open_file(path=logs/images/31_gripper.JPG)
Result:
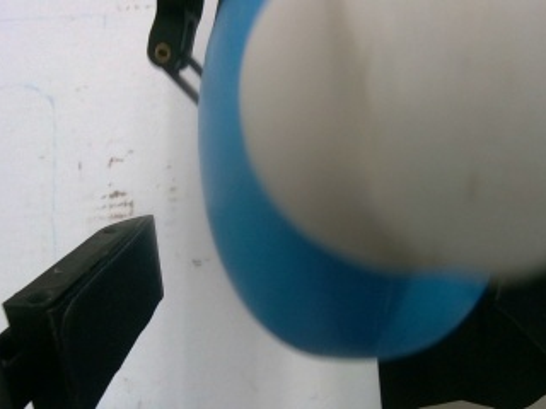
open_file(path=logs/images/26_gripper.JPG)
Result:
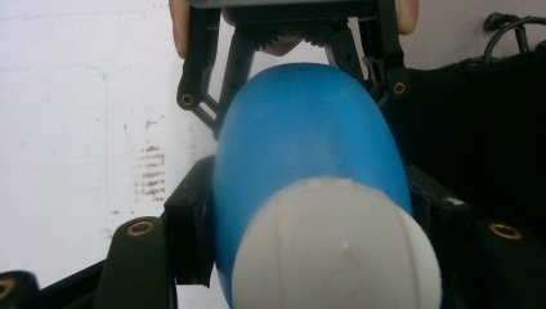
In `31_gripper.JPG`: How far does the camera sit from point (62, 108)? approximately 15 in
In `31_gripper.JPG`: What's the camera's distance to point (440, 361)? approximately 17 in
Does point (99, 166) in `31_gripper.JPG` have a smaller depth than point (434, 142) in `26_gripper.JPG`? yes
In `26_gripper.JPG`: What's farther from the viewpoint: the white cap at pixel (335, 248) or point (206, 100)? point (206, 100)
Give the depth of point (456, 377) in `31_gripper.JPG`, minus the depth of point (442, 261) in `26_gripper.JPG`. 14 in
